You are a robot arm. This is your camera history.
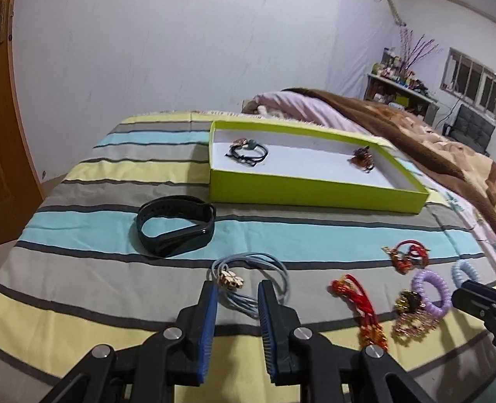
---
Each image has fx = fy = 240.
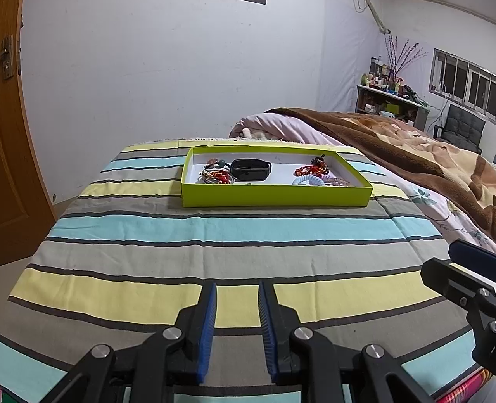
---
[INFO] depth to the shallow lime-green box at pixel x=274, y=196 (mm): 312
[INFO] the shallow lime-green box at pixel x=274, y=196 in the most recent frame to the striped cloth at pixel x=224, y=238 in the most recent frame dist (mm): 93
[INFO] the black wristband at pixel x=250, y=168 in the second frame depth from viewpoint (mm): 371
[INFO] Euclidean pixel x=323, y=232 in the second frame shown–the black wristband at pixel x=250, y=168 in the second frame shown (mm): 153
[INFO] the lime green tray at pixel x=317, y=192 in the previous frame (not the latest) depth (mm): 224
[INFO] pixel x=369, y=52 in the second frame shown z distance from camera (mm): 2003
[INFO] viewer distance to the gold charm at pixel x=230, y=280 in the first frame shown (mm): 144
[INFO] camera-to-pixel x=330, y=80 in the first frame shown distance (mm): 1735
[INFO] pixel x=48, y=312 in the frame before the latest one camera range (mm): 105
